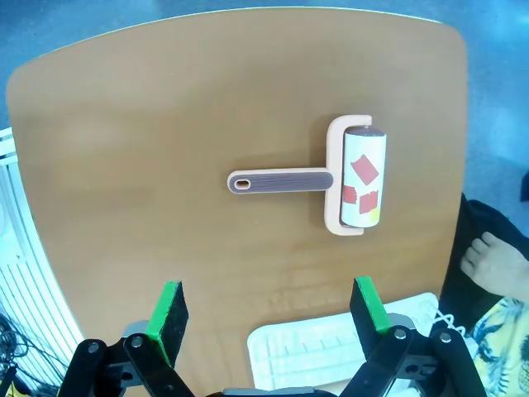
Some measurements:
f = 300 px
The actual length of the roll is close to 11.0 centimeters.
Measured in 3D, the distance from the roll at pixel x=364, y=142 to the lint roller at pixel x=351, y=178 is 4.1 centimeters.
